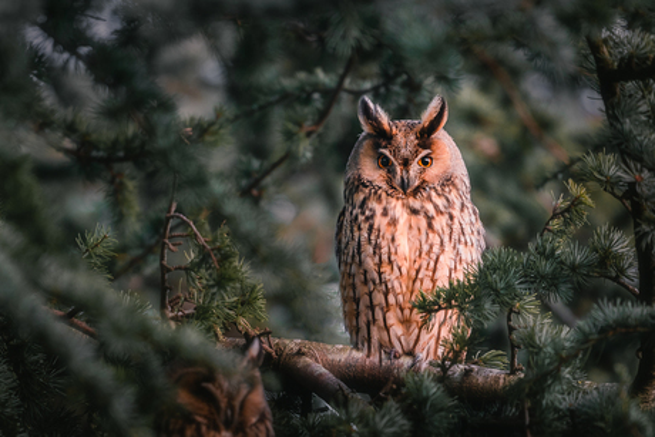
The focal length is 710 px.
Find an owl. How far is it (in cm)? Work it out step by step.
Location: (402, 229)
Edges: (396, 352), (436, 98)
Apparent size = √((436 − 396)² + (352 − 98)²) = 257 px
Actual size ≈ 32.0 cm
Depth = focal length × actual size / apparent size = 710 × 32.0 / 257 = 88.4 cm
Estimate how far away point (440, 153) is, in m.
0.90
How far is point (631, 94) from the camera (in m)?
0.67
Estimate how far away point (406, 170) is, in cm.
87.0
